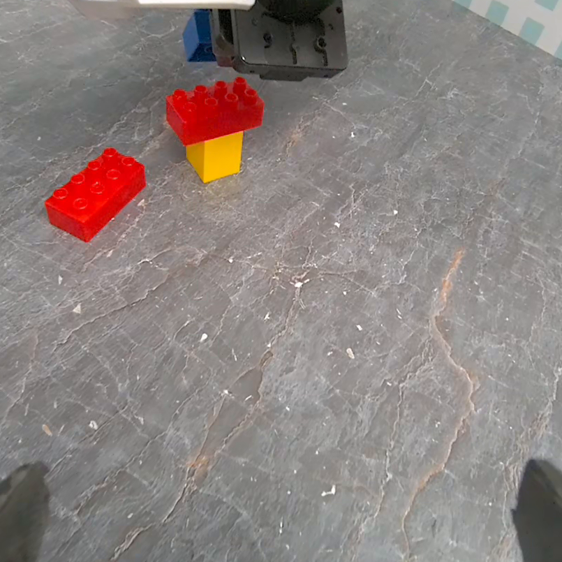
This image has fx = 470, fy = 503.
In the real world, how wide is the top red bar at (216,111)? A rough figure will do. Answer in a sentence.
Answer:
For the top red bar at (216,111), the width is 36mm.
What length does the top red bar at (216,111) have? A rough figure will do. Answer in a sentence.
Answer:
Lengthwise, the top red bar at (216,111) comes in at around 67mm.
Please tell me the depth of the yellow square plastic brick at (216,155) as seen from the camera. A rough figure will do. Answer in a sentence.
Answer:
The depth at the yellow square plastic brick at (216,155) is 348mm.
Give me the direct distance from the top red bar at (216,111) to the yellow square plastic brick at (216,155). A rough figure will do. Answer in a sentence.
Answer:
Between the top red bar at (216,111) and the yellow square plastic brick at (216,155), the distance is 34mm.
